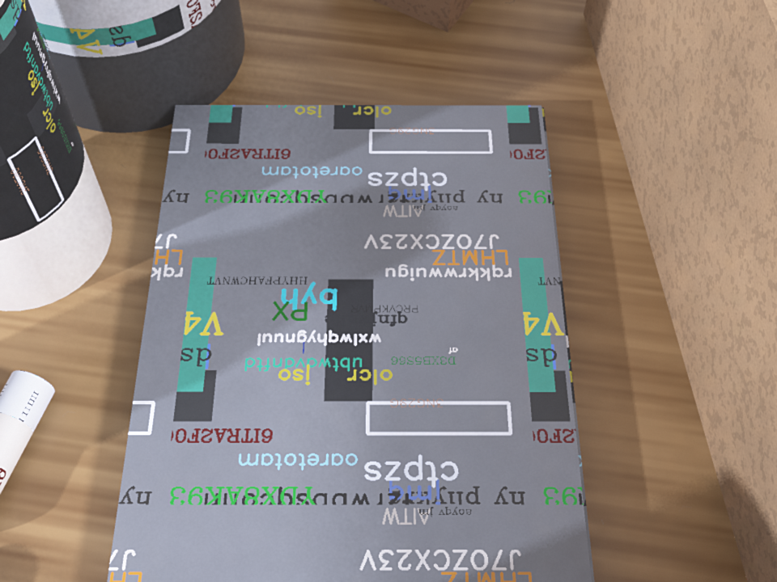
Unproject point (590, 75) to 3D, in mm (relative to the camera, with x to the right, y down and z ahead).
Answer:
(80, -85, 405)

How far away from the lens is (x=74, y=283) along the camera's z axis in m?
0.35

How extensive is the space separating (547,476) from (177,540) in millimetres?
110

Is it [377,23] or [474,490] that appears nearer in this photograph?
[474,490]

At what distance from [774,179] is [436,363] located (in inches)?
4.63

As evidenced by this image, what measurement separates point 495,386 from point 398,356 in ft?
0.10

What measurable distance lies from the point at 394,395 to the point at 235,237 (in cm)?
8.1

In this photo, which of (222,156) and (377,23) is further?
(377,23)

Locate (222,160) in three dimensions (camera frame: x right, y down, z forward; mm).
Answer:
(-59, -47, 369)

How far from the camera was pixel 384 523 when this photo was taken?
298 mm

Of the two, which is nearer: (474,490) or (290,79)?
(474,490)

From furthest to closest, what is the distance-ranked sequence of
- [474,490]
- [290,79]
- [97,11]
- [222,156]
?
[290,79] → [222,156] → [97,11] → [474,490]

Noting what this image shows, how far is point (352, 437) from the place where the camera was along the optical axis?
31.2 cm

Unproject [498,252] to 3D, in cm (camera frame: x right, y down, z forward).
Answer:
(3.7, -1.3, 34.8)

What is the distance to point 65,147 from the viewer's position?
0.31 m

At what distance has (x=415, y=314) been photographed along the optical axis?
1.100 feet

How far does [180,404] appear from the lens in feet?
1.04

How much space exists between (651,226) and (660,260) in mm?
14

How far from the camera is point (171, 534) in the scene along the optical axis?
0.972 feet

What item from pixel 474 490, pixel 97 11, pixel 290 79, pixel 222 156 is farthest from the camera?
pixel 290 79

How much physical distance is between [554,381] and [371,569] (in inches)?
3.25

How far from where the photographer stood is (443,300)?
33.8cm

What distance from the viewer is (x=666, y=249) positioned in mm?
346
